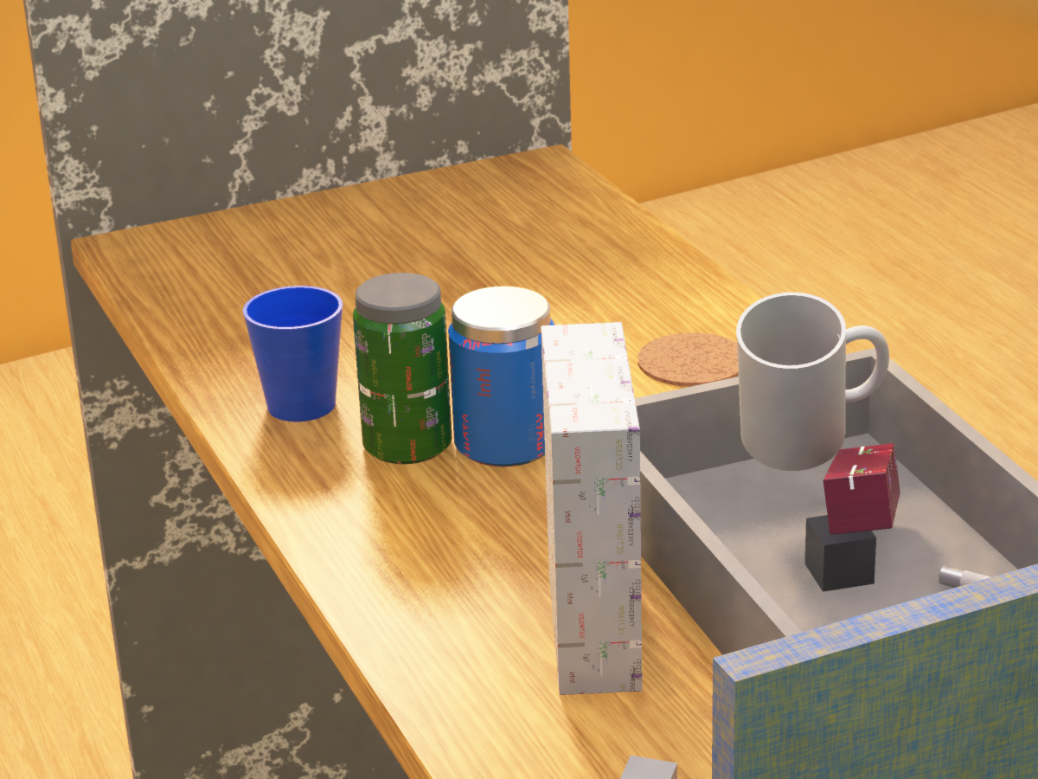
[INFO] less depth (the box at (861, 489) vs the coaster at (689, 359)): the box
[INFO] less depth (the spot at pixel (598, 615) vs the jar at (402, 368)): the spot at pixel (598, 615)
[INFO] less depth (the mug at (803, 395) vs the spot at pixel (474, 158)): the mug at (803, 395)
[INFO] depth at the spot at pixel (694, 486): 1.79 meters
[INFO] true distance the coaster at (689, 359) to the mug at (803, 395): 0.34 meters
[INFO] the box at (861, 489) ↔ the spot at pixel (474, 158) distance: 0.98 meters
